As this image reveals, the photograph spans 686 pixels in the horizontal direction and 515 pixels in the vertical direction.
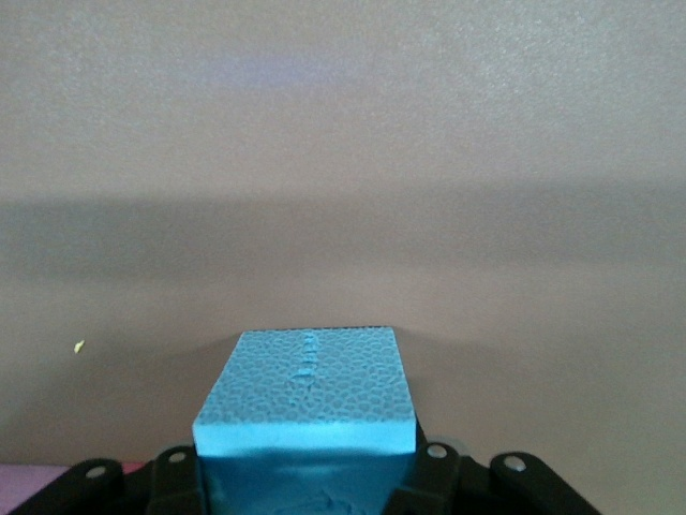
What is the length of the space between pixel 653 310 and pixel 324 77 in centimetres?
15.3

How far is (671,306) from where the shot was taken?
0.16 meters

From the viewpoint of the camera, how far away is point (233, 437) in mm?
103

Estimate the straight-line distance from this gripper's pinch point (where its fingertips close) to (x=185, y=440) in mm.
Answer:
59

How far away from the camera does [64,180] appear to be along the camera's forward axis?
14.3 cm

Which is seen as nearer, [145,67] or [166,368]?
[145,67]

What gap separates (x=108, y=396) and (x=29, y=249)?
65 millimetres

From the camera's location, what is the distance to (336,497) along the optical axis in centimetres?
10.7

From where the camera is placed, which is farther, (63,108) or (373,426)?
(63,108)

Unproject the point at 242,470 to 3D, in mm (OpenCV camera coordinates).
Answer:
(-26, 54, 106)

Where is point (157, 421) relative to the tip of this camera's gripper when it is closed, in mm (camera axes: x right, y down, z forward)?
(-67, 7, 6)

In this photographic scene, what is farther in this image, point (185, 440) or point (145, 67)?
point (185, 440)

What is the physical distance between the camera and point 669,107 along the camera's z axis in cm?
14.2

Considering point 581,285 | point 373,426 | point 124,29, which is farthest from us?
point 581,285

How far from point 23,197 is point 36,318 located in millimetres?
46

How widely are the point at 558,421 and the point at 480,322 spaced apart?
0.193 feet

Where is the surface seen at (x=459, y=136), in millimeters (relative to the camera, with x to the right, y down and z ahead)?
(39, -42, 142)

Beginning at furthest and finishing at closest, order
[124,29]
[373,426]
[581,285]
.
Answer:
1. [581,285]
2. [124,29]
3. [373,426]

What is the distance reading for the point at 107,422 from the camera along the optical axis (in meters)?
0.17

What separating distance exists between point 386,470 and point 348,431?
0.050ft

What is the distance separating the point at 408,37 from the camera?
13.3 centimetres

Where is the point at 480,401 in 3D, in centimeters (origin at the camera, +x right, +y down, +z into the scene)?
(5.6, 5.9, 17.1)

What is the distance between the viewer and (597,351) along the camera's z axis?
0.542 feet

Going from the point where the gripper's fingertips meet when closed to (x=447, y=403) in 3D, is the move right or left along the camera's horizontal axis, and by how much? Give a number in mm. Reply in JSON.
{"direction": "right", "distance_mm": 53}

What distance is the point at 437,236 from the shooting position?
0.15 metres

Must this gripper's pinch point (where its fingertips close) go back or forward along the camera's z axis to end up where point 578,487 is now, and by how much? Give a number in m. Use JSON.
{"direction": "forward", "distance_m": 0.020}
